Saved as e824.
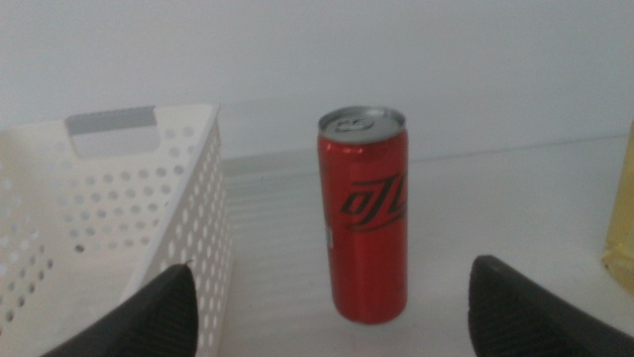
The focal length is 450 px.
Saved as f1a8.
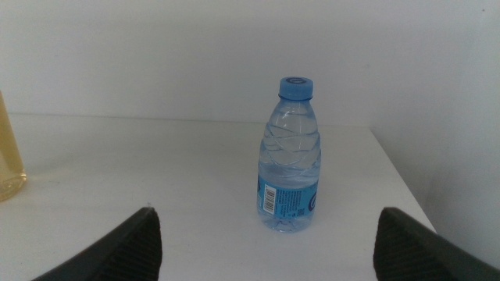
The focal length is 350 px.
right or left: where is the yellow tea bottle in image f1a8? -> left
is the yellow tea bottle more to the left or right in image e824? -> right
